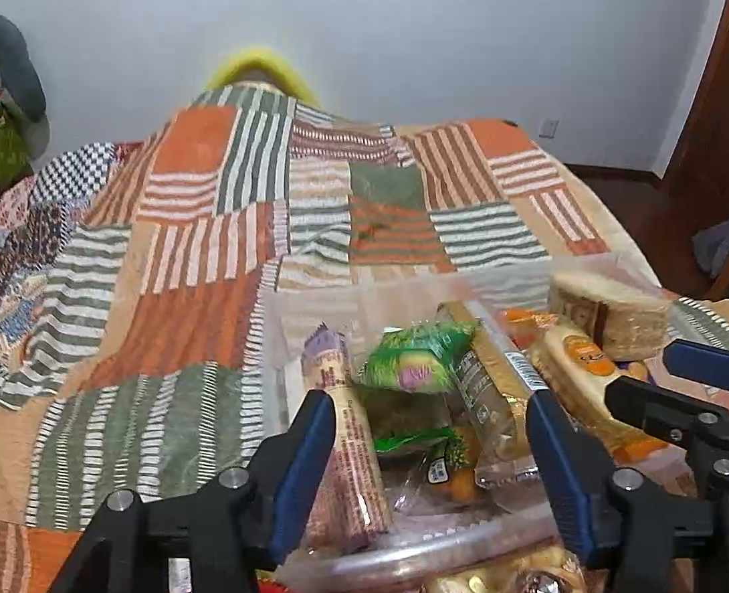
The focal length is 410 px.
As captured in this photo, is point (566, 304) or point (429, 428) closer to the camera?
point (429, 428)

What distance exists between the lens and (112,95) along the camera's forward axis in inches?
46.38

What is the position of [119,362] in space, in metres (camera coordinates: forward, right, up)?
(0.315, -0.220, -0.057)

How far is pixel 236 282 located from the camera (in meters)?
0.392

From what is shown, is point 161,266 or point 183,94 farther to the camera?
point 183,94

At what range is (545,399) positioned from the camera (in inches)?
4.00

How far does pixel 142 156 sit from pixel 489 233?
554 mm

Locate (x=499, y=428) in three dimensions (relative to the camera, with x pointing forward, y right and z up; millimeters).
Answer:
(159, 55, -55)

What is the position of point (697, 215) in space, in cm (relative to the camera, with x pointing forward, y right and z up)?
(160.3, 171.8, 43.7)

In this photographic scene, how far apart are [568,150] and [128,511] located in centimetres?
211.3

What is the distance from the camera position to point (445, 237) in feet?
1.690

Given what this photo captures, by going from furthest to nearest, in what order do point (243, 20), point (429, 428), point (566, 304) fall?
point (243, 20), point (566, 304), point (429, 428)

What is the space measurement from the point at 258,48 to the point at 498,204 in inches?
45.02

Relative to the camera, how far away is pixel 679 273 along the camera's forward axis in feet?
4.369

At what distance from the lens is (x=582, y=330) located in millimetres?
205

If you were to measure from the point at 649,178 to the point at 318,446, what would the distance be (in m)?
2.532

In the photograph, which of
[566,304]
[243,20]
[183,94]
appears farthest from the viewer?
[183,94]

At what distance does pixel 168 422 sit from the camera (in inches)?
9.60

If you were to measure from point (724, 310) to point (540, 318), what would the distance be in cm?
31.2

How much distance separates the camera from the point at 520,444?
0.152m

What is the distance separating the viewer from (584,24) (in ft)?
4.169

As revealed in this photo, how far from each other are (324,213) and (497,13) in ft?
4.355

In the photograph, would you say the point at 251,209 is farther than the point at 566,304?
Yes
